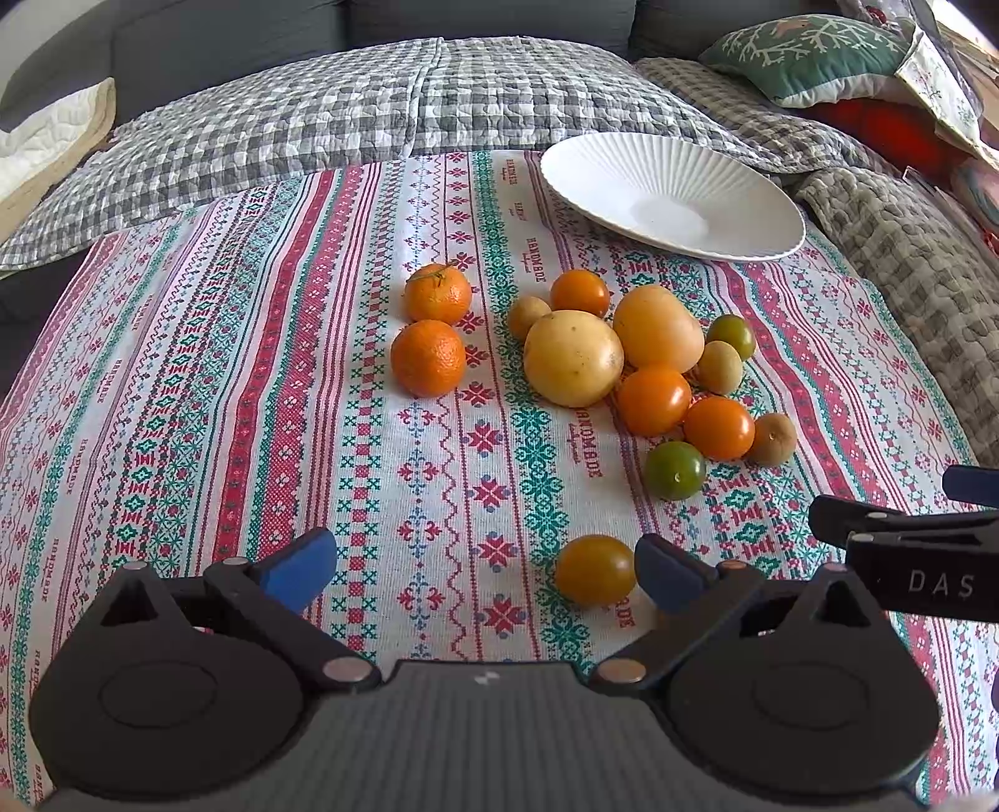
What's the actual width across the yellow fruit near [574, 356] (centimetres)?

I'd put it at 4.9 centimetres.

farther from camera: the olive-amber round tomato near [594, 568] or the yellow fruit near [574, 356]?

The yellow fruit is deeper.

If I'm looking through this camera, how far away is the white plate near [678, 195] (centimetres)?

Close to 34.5 centimetres.

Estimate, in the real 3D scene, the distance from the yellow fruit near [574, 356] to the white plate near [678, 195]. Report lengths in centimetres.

Roughly 25.0 centimetres.

